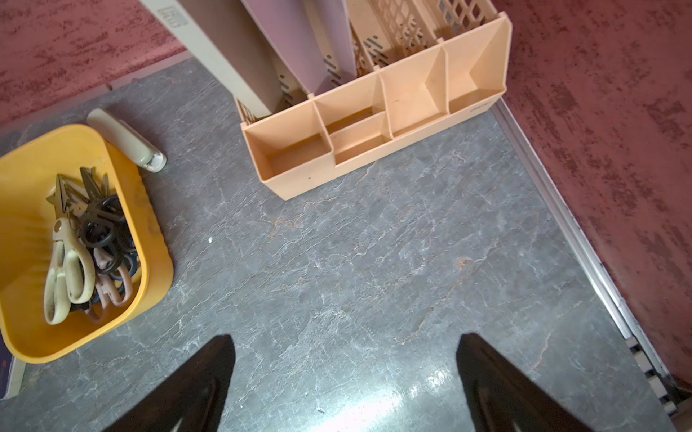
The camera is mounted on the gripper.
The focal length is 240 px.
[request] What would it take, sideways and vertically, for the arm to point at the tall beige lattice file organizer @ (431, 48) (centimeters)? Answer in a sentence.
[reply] To point right at the tall beige lattice file organizer @ (431, 48), I need to shift 9.8 cm right and 12.1 cm up.
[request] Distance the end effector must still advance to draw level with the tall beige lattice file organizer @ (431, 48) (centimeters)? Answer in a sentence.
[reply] Only counting the approach direction, the tall beige lattice file organizer @ (431, 48) is forward of the fingertip plane by 26.0 cm.
